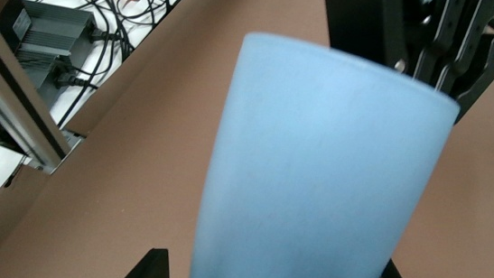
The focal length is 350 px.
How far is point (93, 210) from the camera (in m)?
0.51
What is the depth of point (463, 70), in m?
0.14
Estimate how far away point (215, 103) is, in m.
0.67
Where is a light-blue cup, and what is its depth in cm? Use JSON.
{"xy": [330, 143], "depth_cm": 9.0}
